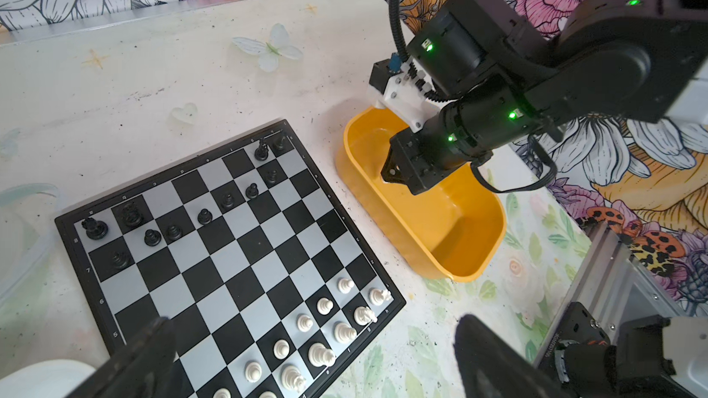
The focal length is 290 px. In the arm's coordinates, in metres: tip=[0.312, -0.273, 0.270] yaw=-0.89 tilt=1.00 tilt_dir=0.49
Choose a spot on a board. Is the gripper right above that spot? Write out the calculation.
Board: pixel (248, 269)
Where the gripper would land: (247, 342)
Error right in the image ≈ -0.006 m
Error up in the image ≈ 0.067 m
Image right, in the arm's axes = (cos(yaw), sin(yaw)) = (cos(-0.89), sin(-0.89)) = (0.629, -0.777)
Image up, in the arm's axes = (-sin(yaw), cos(yaw)) = (0.777, 0.629)
Move = error right × image right + error up × image up = -0.006 × (0.629, -0.777) + 0.067 × (0.777, 0.629) = (0.048, 0.047) m
Goal = tip + move = (0.312, -0.273) + (0.048, 0.047) = (0.360, -0.226) m
Distance to move = √(0.048² + 0.047²) = 0.067 m
Lined up (within 0.02 m)? 0.067 ≥ 0.02, so no
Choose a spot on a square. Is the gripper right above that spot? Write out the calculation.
Square: pixel (217, 306)
Where the gripper would land: (247, 342)
Error right in the image ≈ -0.034 m
Error up in the image ≈ 0.031 m
Image right, in the arm's axes = (cos(yaw), sin(yaw)) = (cos(-0.89), sin(-0.89)) = (0.629, -0.777)
Image up, in the arm's axes = (-sin(yaw), cos(yaw)) = (0.777, 0.629)
Move = error right × image right + error up × image up = -0.034 × (0.629, -0.777) + 0.031 × (0.777, 0.629) = (0.003, 0.046) m
Goal = tip + move = (0.312, -0.273) + (0.003, 0.046) = (0.315, -0.227) m
Distance to move = √(0.003² + 0.046²) = 0.046 m
Lined up (within 0.02 m)? 0.046 ≥ 0.02, so no
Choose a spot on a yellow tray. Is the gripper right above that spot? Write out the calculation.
Yellow tray: pixel (443, 226)
Where the gripper would land: (247, 342)
Error right in the image ≈ 0.283 m
Error up in the image ≈ 0.144 m
Image right, in the arm's axes = (cos(yaw), sin(yaw)) = (cos(-0.89), sin(-0.89)) = (0.629, -0.777)
Image up, in the arm's axes = (-sin(yaw), cos(yaw)) = (0.777, 0.629)
Move = error right × image right + error up × image up = 0.283 × (0.629, -0.777) + 0.144 × (0.777, 0.629) = (0.290, -0.129) m
Goal = tip + move = (0.312, -0.273) + (0.290, -0.129) = (0.602, -0.402) m
Distance to move = √(0.290² + (-0.129)²) = 0.317 m
Lined up (within 0.02 m)? 0.317 ≥ 0.02, so no
